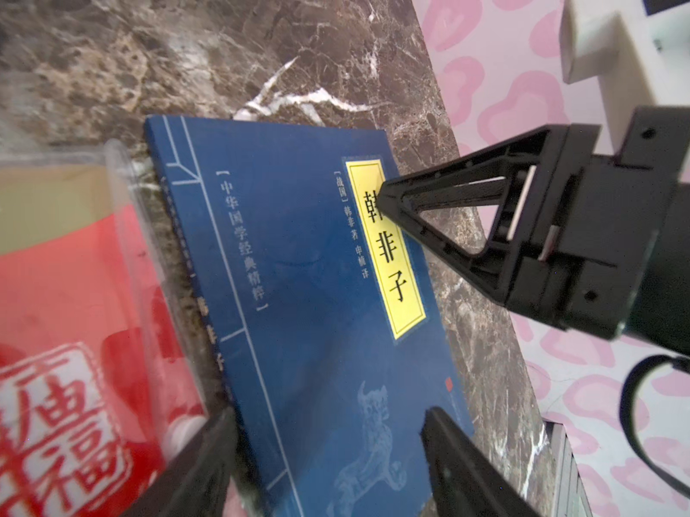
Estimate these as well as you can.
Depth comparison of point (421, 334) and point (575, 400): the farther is point (575, 400).
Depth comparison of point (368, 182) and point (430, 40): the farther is point (430, 40).
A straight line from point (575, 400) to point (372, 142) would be 40.9 centimetres long.
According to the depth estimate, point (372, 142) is 16.9 centimetres from the camera.
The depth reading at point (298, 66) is 14.9 centimetres.
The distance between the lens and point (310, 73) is 15.4 centimetres.
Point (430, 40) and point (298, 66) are 24.5 centimetres apart.
